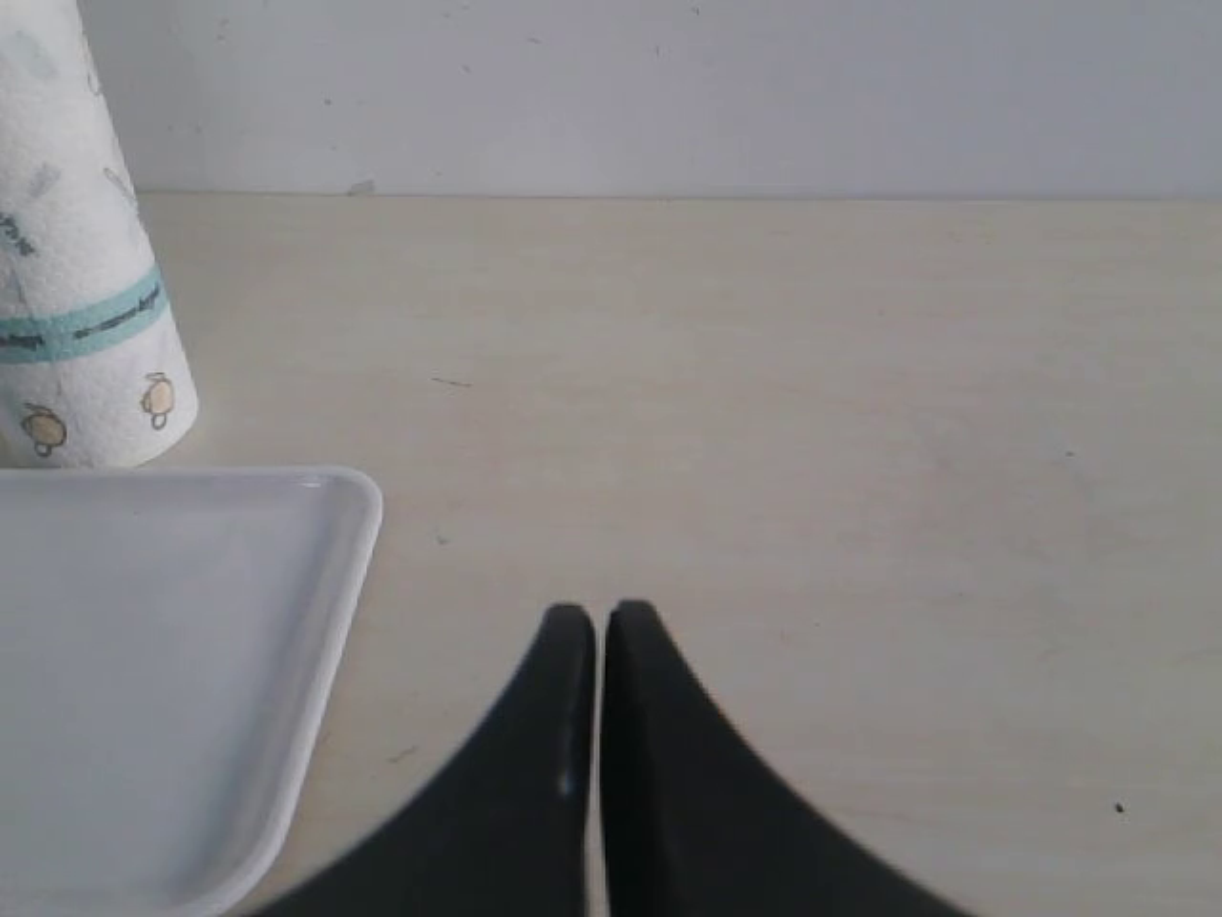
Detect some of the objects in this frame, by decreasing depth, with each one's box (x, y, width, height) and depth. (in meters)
paper towel roll: [0, 0, 199, 466]; 0.395 m
white plastic tray: [0, 468, 382, 449]; 0.341 m

